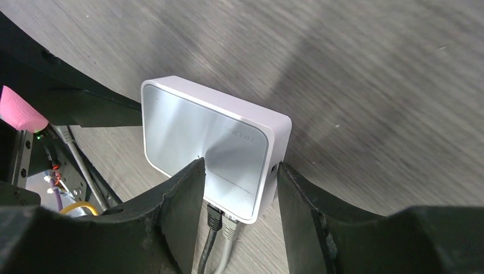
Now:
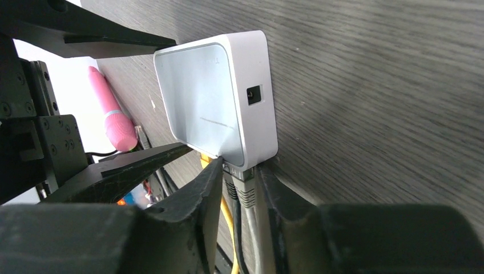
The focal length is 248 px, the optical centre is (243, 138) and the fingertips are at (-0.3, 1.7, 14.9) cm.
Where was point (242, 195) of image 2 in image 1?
[230, 231]
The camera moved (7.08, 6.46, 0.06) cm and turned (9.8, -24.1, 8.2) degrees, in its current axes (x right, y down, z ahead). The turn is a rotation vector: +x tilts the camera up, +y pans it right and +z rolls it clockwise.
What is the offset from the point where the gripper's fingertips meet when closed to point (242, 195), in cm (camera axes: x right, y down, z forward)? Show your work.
Match in image 1: (230, 231)
Lens distortion: small
With the camera's turn undone = (230, 231) rotated by (-9.8, 24.1, -8.2) degrees = (363, 287)
Disparity in x = 363 - 242 = 121 px
Pixels from centre = 363 - 243 = 120 px
Depth = (focal length × move right - pixels from centre × move ahead) / disparity = (248 × 7.08 - 120 × 0.06) / 121 = (1755.84 - 7.2) / 121 = 1748.64 / 121 = 14.5 cm
Right of the camera = (x - centre x) × depth / focal length = (242 - 243) × 14.5 / 248 = -0.1 cm
Down from the camera = (y - centre y) × depth / focal length = (195 - 138) × 14.5 / 248 = 3.3 cm
Offset = (right, down, depth) - fingertips = (-0.1, 3.3, 14.5) - (-0.3, 1.7, 14.9) = (0.2, 1.6, -0.4) cm
Between the fingers? yes
